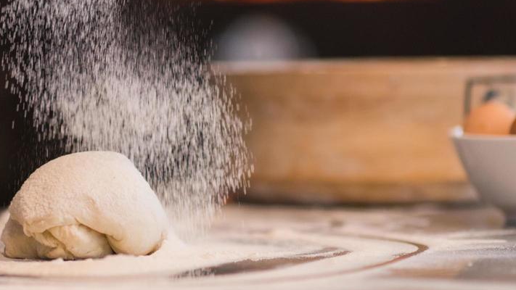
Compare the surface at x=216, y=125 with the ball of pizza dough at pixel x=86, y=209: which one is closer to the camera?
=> the ball of pizza dough at pixel x=86, y=209
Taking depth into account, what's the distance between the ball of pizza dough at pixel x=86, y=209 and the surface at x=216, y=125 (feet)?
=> 0.7 ft
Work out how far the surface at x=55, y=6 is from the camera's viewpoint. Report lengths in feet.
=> 4.1 ft
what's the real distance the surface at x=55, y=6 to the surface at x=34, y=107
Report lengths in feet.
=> 0.3 ft
